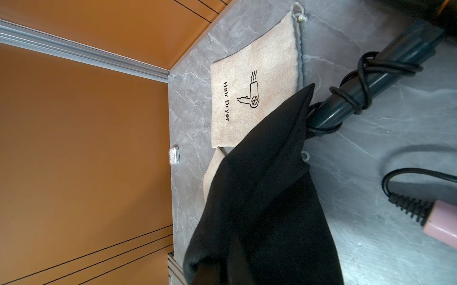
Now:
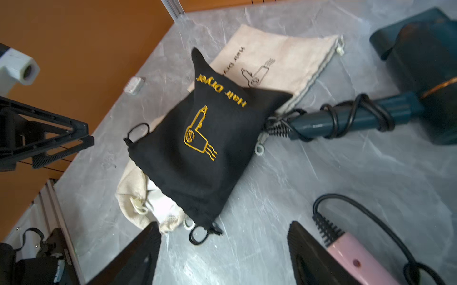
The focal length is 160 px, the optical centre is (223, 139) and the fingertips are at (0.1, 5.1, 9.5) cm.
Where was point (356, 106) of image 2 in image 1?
[363, 74]
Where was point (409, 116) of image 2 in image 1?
[429, 45]
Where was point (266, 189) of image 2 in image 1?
[328, 190]
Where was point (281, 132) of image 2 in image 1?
[307, 135]
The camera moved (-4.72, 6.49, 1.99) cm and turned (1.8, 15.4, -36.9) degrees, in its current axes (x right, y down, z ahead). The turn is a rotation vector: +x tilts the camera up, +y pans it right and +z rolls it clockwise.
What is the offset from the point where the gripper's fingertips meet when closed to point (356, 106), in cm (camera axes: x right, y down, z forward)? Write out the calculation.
In image 1: (363, 74)
Lens distortion: small
Corrected for the turn = (363, 74) rotated by (-1.8, -15.4, 36.9) degrees = (309, 158)
Disparity in y = 158 - 106 = 52 px
Pixels from centre = 158 - 139 = 19 px
Depth = (focal length · move down - pixels from centre · move ahead) / disparity = (160 · 6.49 - 19 · 1.99) / 52 = (1038.4 - 37.81) / 52 = 1000.59 / 52 = 19.2 cm
Right of the camera ≈ 16.1 cm
Down from the camera ≈ -3.7 cm
Offset = (right, down, depth) - fingertips = (16.1, -3.7, 19.2) - (0.1, 5.1, 9.5) = (16.0, -8.8, 9.7) cm
Between the fingers? no
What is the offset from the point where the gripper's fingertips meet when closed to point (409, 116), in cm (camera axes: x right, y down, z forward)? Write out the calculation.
In image 1: (429, 45)
Lens distortion: small
Corrected for the turn = (429, 45) rotated by (-1.8, -15.4, 36.9) degrees = (352, 168)
Disparity in x = 352 - 409 = -57 px
Pixels from centre = 352 - 223 = 129 px
Depth = (focal length · move right - pixels from centre · move ahead) / disparity = (160 · (-4.72) - 129 · 1.99) / (-57) = (-755.2 - 256.71) / (-57) = -1011.91 / (-57) = 17.8 cm
Right of the camera = (x - centre x) · depth / focal length = (409 - 223) · 17.8 / 160 = 20.7 cm
Down from the camera = (y - centre y) · depth / focal length = (116 - 139) · 17.8 / 160 = -2.6 cm
Offset = (right, down, depth) - fingertips = (20.7, -2.6, 17.8) - (0.1, 5.1, 9.5) = (20.6, -7.7, 8.3) cm
Between the fingers? no
